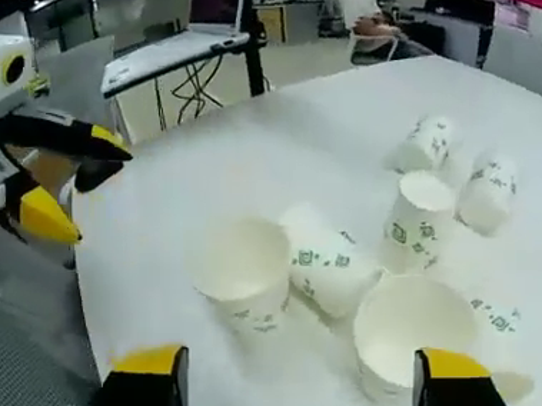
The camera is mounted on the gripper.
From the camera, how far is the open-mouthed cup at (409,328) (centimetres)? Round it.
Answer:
About 14 cm.
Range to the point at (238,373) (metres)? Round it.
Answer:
About 0.21 m.
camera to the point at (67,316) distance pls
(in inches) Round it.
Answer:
About 10 in.
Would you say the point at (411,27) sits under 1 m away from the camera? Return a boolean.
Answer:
False
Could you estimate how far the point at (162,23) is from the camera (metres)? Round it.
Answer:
About 4.96 m.
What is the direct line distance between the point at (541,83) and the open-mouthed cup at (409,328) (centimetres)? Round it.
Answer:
About 103 cm.
